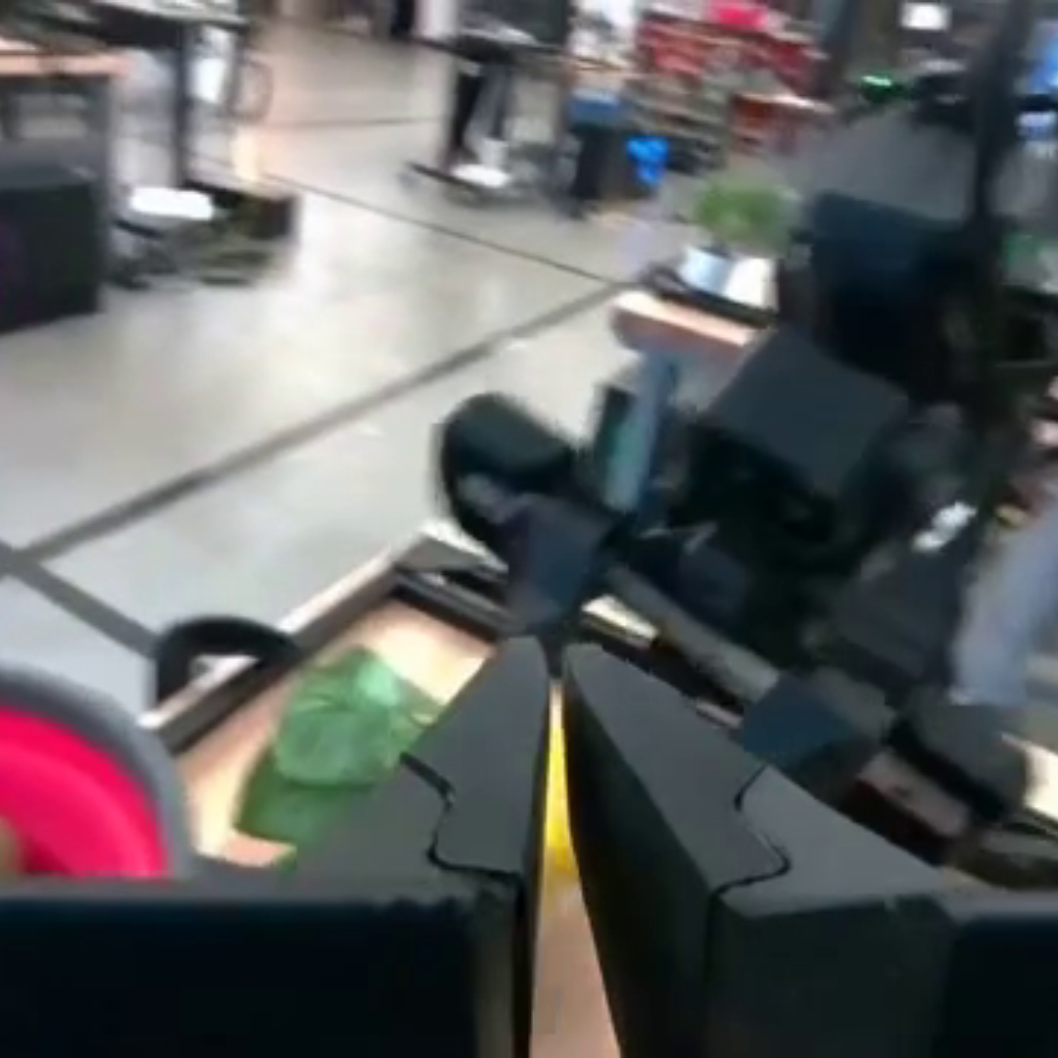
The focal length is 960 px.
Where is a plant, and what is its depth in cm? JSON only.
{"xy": [745, 210], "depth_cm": 177.9}
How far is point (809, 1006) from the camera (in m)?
0.047
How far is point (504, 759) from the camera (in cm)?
7.6
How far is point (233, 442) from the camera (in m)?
2.842
